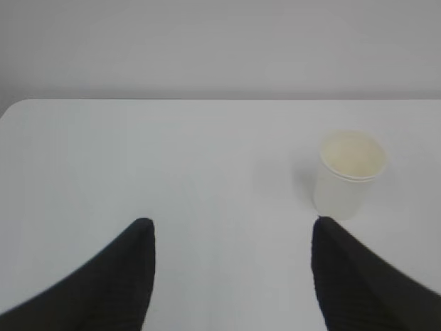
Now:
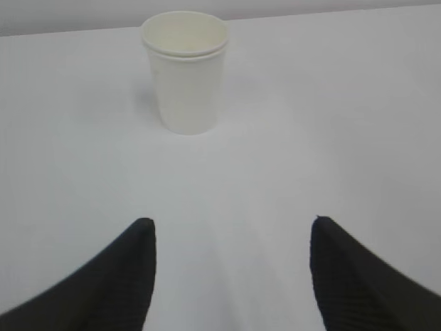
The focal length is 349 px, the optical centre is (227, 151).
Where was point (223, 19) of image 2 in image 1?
[366, 95]
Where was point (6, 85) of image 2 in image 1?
[201, 148]
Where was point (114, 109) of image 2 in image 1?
[276, 183]
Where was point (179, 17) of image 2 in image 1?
[343, 132]
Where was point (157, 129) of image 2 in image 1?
[308, 209]
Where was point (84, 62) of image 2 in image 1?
[253, 133]
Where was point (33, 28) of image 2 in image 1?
[213, 91]
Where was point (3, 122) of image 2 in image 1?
[202, 182]
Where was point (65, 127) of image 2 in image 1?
[242, 194]
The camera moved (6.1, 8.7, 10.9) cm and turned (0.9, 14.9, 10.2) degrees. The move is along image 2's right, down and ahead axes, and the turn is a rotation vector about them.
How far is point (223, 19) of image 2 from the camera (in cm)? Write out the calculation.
Match in image 1: (366, 95)
Lens distortion: small
Corrected for the turn = (366, 95) rotated by (-0.9, -14.9, -10.2) degrees = (258, 89)
Parallax in y = 89 - 19 = 70 px
Pixels from centre = 89 - 151 = -62 px
Depth = (focal length * move down - pixels from centre * move ahead) / parallax = (349 * 8.7 - (-62) * 10.9) / 70 = (3036.3 - (-675.8)) / 70 = 3712.1 / 70 = 53.0 cm
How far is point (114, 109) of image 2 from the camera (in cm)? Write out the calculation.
Match in image 1: (276, 183)
Lens distortion: small
Corrected for the turn = (276, 183) rotated by (-0.9, -14.9, -10.2) degrees = (191, 187)
Parallax in y = 187 - 109 = 78 px
Pixels from centre = 187 - 151 = 36 px
Depth = (focal length * move down - pixels from centre * move ahead) / parallax = (349 * 8.7 - 36 * 10.9) / 78 = (3036.3 - 392.4) / 78 = 2643.9 / 78 = 33.9 cm
